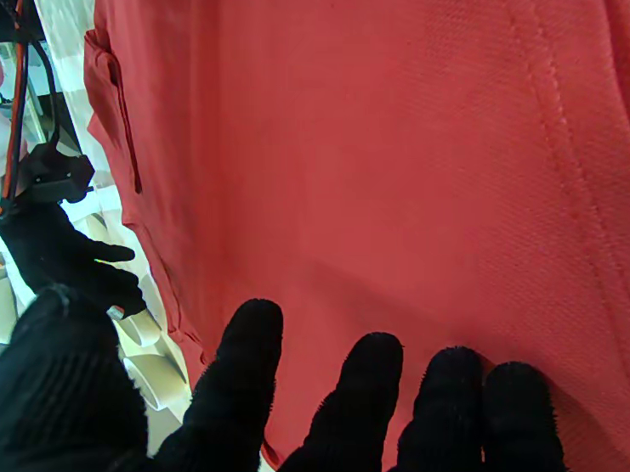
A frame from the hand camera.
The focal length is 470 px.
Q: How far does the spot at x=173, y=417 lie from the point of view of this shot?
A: Somewhere near 60.8 cm.
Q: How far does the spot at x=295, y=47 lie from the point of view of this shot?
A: Somewhere near 17.4 cm.
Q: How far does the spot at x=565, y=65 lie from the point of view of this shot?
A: Somewhere near 11.0 cm.
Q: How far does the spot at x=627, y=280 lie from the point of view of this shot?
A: Somewhere near 11.3 cm.
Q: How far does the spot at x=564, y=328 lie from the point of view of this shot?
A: Somewhere near 12.3 cm.
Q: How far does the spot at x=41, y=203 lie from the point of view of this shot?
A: Somewhere near 38.4 cm.
